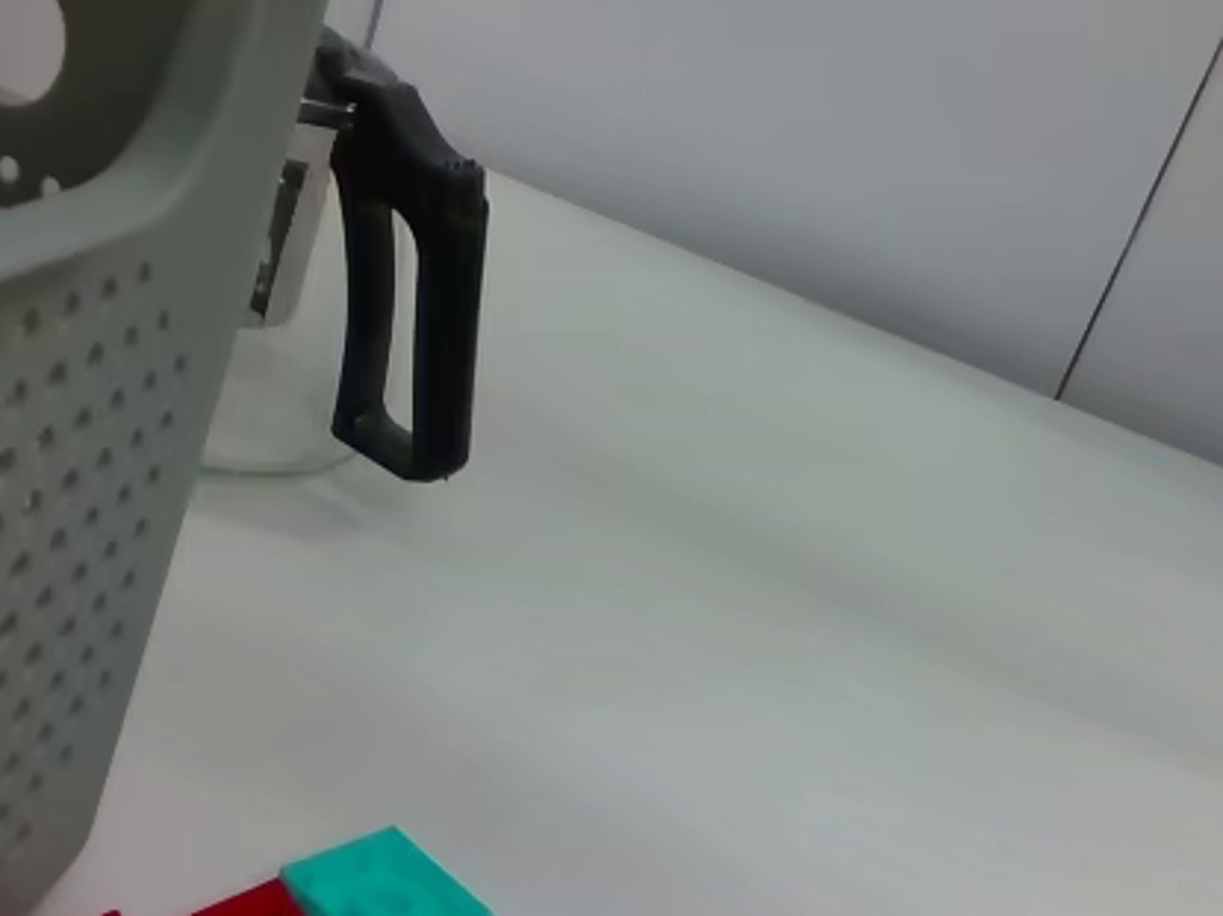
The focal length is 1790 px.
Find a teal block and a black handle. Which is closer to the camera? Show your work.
Teal block: pixel (390, 914), depth ~ 35.7 cm
Black handle: pixel (396, 169), depth ~ 48.1 cm
Comparison: 35.7 < 48.1
Closer: teal block
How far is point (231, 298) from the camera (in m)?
0.296
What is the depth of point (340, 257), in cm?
70.5
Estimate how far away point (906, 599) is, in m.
0.599
